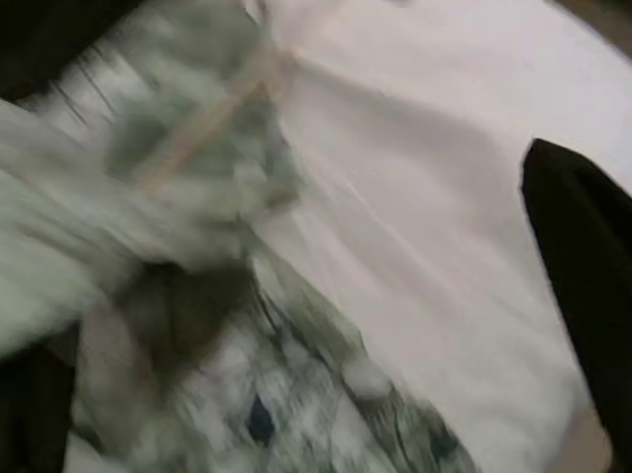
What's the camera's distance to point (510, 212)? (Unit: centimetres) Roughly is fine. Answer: around 42 centimetres
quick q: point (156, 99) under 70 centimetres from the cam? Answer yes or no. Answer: yes
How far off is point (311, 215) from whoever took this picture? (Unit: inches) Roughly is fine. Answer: around 15 inches
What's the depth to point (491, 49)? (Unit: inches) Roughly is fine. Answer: around 17 inches
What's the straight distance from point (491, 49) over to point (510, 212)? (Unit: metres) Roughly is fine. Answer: around 0.10 metres
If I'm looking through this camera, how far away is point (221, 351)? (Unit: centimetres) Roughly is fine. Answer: around 34 centimetres
